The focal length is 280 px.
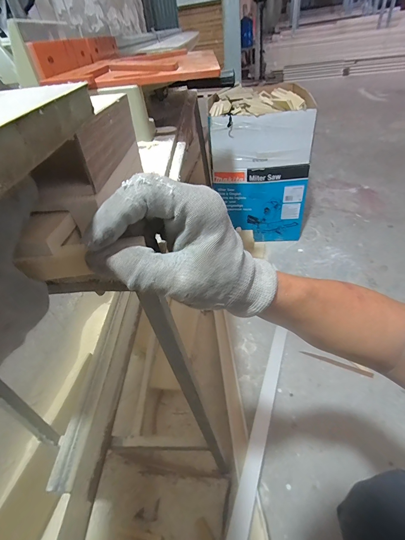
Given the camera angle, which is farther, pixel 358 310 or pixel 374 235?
pixel 374 235

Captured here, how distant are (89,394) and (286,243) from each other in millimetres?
1039

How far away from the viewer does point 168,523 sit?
601mm

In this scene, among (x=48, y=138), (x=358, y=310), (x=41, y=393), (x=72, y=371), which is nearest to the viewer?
(x=48, y=138)

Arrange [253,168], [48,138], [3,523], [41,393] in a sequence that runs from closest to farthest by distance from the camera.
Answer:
1. [48,138]
2. [3,523]
3. [41,393]
4. [253,168]

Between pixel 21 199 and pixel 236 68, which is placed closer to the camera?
pixel 21 199

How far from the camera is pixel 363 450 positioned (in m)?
0.676

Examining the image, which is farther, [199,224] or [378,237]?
[378,237]

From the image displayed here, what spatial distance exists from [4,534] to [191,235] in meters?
0.800

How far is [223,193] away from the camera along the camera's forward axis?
121.7 cm

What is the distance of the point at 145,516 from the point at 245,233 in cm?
105.7

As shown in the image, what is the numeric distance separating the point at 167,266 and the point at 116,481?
734 millimetres

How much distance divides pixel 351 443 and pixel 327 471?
0.311 feet

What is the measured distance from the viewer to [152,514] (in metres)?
0.614

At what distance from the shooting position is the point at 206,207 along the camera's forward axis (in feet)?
0.524

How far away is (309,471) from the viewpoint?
65.3 centimetres

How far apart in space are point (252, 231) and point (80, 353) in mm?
880

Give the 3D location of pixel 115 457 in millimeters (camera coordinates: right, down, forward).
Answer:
(-222, 478, 704)

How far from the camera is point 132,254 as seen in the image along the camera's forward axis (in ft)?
0.517

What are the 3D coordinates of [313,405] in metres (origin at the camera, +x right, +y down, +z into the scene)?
(0.307, 0.376, 0.763)

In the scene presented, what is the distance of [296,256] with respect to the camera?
1232 millimetres

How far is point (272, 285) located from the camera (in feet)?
0.672

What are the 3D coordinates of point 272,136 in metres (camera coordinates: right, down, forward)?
(0.258, -0.494, 1.022)
